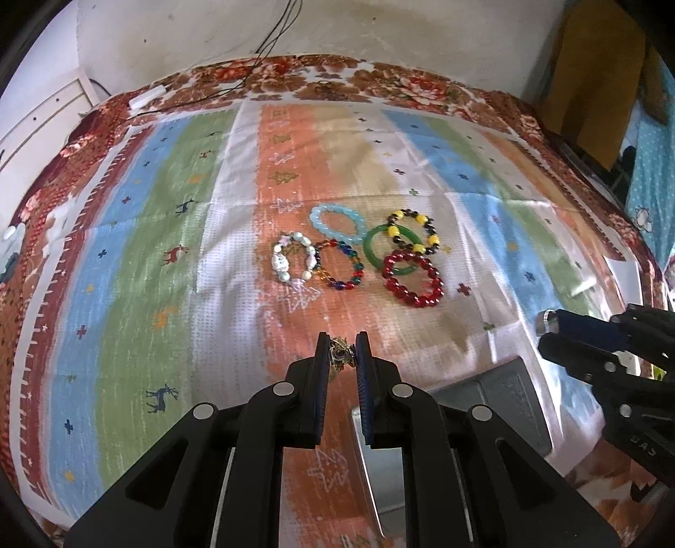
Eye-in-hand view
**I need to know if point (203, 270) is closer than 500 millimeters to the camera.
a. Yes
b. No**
a

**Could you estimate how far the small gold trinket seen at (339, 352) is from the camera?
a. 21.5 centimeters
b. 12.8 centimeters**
b

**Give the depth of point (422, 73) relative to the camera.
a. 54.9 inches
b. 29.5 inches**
b

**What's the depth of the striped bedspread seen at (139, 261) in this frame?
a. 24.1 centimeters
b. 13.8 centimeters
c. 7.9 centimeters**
a

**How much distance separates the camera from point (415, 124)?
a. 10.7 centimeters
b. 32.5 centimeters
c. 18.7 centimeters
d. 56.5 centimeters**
d

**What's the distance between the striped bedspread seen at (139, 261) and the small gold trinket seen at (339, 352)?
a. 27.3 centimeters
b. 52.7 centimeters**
a

